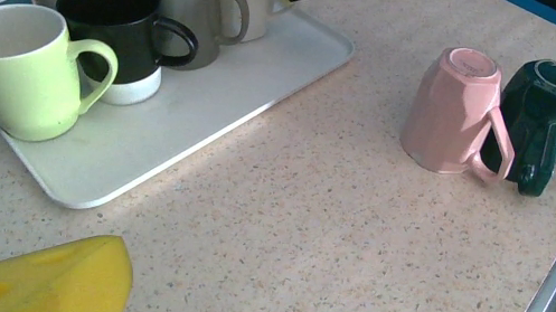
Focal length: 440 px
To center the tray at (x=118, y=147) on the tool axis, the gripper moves 0.213m left and 0.150m down.
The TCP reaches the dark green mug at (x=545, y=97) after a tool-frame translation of 0.182m right, 0.103m down and 0.290m forward.
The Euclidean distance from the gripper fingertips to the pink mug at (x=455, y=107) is 0.322m.
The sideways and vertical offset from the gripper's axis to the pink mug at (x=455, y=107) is 0.101m right and 0.112m down.
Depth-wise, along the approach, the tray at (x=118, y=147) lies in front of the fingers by 0.272m.
